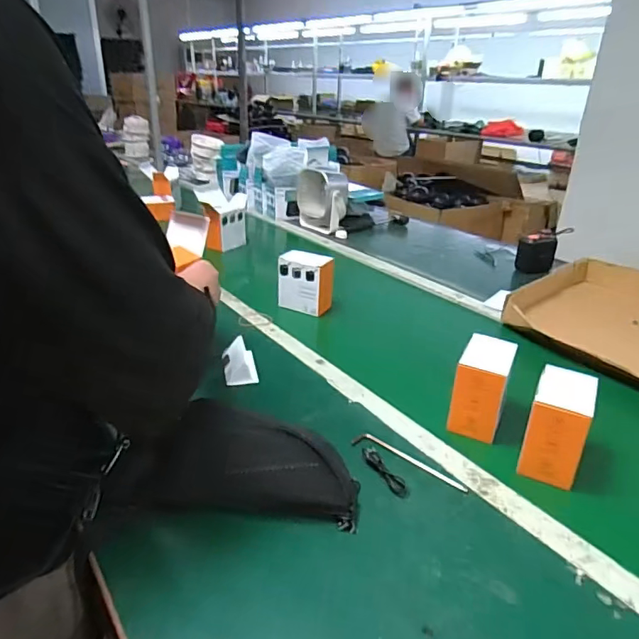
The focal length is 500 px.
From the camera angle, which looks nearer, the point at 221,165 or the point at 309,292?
the point at 309,292

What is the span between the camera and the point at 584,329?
101.3cm

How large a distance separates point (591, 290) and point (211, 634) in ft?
3.38

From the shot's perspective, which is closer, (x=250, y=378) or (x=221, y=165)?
(x=250, y=378)

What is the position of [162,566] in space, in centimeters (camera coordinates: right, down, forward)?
(-15.5, 24.4, 49.4)

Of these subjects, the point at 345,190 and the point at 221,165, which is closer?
the point at 345,190

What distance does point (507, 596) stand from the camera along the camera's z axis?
48.0 centimetres

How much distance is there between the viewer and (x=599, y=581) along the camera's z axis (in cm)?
50.1

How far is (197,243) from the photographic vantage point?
808 mm

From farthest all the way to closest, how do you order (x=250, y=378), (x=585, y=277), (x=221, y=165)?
(x=221, y=165) > (x=585, y=277) > (x=250, y=378)

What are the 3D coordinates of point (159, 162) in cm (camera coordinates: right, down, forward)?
(-80.5, -79.0, 251.3)

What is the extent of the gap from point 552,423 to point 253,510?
1.189 ft

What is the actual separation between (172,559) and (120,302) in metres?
0.27

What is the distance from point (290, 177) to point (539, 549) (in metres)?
1.35

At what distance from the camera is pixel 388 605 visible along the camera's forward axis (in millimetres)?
470

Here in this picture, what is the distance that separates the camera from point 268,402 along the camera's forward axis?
0.76 m

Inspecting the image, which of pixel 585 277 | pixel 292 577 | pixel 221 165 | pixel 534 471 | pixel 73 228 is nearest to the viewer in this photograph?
pixel 73 228

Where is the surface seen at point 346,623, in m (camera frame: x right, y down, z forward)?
(0.024, 0.279, 0.459)

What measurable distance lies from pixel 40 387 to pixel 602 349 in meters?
0.94

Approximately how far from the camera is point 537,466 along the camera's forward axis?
62.0 centimetres

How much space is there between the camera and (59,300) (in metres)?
0.46

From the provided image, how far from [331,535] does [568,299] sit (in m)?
0.81

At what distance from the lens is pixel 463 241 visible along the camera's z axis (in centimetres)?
153.6
